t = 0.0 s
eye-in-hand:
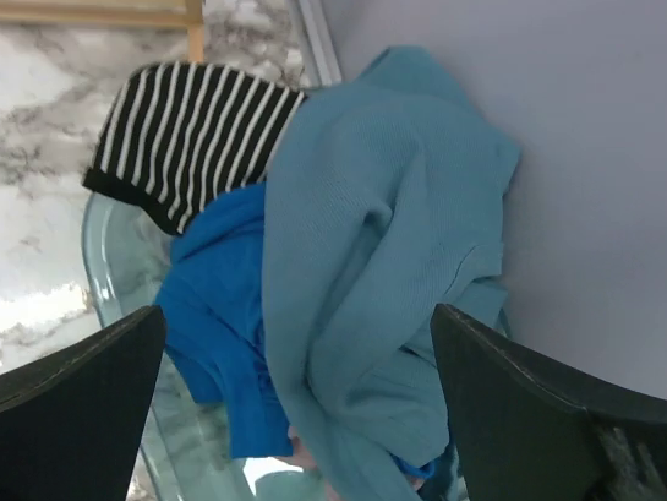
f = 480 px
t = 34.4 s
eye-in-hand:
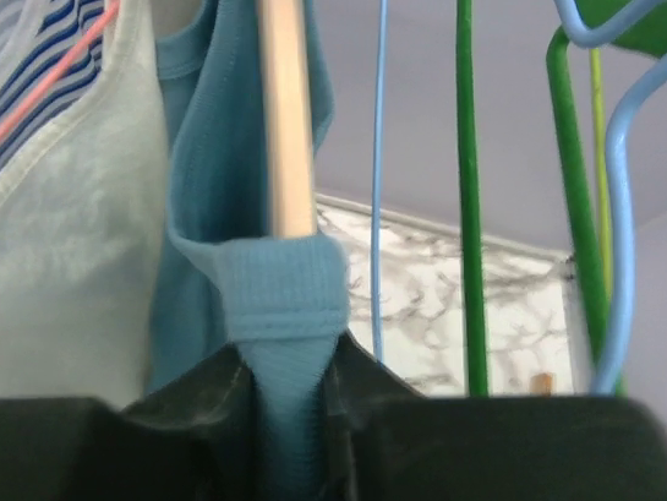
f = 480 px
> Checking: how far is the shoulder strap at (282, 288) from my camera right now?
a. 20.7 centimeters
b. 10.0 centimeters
b.
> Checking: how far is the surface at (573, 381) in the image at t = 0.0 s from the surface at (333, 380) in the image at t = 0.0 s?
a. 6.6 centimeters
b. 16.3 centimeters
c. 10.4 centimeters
b.
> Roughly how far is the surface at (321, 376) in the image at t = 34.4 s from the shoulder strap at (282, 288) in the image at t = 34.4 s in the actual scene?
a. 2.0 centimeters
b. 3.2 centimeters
a.
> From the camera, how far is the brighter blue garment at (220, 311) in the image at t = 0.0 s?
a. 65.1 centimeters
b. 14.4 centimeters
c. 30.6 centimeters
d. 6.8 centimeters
c.
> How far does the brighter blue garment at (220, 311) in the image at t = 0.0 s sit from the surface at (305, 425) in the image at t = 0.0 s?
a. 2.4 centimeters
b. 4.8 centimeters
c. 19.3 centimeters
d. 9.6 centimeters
d.
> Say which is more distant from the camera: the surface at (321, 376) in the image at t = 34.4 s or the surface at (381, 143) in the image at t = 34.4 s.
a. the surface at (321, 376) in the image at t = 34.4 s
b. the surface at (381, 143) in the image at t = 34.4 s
b.
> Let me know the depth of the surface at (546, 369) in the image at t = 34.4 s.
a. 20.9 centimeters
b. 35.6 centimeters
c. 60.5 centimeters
c.
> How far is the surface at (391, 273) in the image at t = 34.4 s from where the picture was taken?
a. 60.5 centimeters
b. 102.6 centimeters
a.
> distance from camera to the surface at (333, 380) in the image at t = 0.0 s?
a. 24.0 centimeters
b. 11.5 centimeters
a.
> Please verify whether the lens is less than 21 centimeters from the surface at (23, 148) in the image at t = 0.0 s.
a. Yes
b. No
b.
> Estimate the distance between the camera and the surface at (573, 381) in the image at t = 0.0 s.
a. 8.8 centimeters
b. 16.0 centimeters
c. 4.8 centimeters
a.
